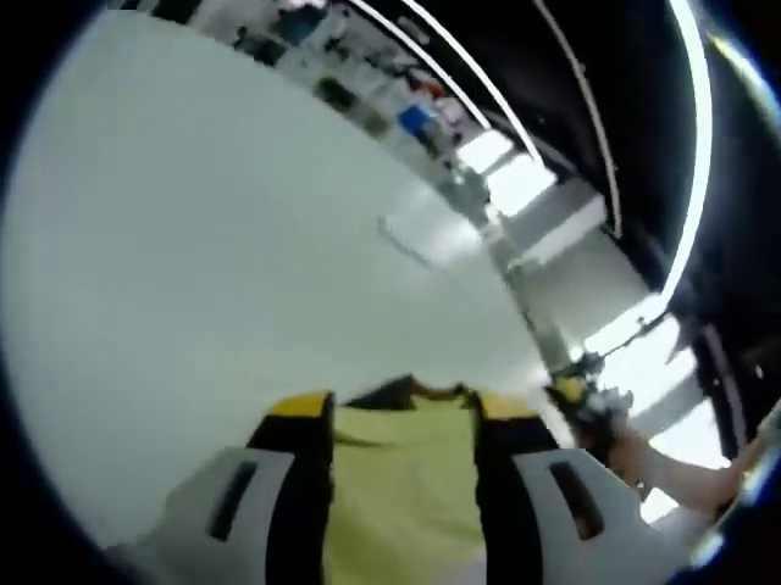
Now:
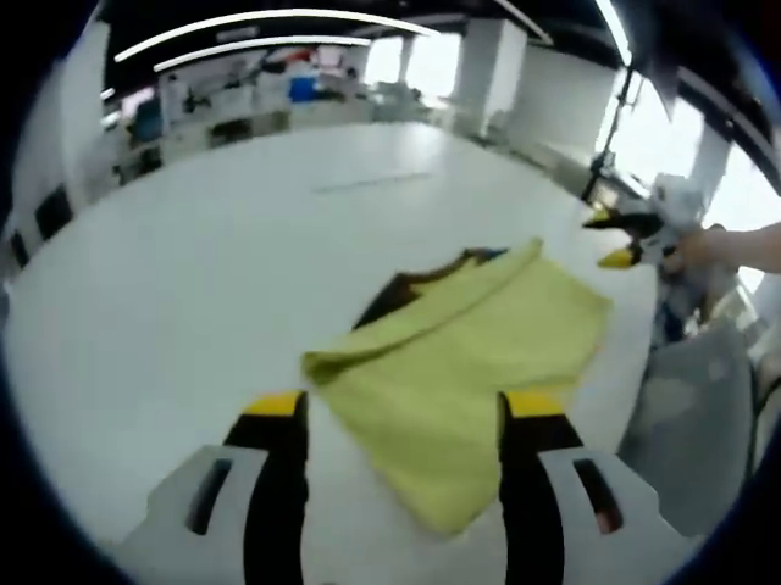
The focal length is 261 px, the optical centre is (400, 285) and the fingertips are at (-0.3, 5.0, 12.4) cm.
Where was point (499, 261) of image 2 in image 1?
[475, 413]
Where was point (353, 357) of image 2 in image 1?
[342, 437]
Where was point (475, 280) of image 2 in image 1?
[452, 419]
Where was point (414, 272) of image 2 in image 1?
[419, 381]
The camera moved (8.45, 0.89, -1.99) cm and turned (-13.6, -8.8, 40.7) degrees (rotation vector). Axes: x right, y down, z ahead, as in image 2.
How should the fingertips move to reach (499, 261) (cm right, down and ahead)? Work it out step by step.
Same point in image 1: (475, 413)
Lens distortion: too large to triangulate
Depth by eye ≈ 33.9 cm
Right of the camera ≈ 13.6 cm
Down from the camera ≈ -3.2 cm
From the fingertips = (right, down, depth) - fingertips = (13.6, -3.2, 33.9) - (-0.3, 5.0, 12.4) = (13.9, -8.2, 21.5) cm
Between the fingers? no
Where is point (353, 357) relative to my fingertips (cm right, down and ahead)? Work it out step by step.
Same point in image 1: (342, 437)
Lens distortion: noticeable, but triangulation still works here
With the camera's turn undone = (342, 437) rotated by (13.6, 8.8, -40.7) degrees = (465, 356)
Shift in x = 465 - 353 = 112 px
Pixels from centre = 465 - 400 = 65 px
Depth = (focal length · move right - pixels from centre · move ahead) / shift = (261 · 8.45 - 65 · (-1.99)) / 112 = (2205.45 - (-129.35)) / 112 = 2334.8 / 112 = 20.8 cm
Right of the camera ≈ -4.0 cm
Down from the camera ≈ 6.1 cm
From the fingertips = (right, down, depth) - fingertips = (-4.0, 6.1, 20.8) - (-0.3, 5.0, 12.4) = (-3.7, 1.1, 8.4) cm
Between the fingers? no
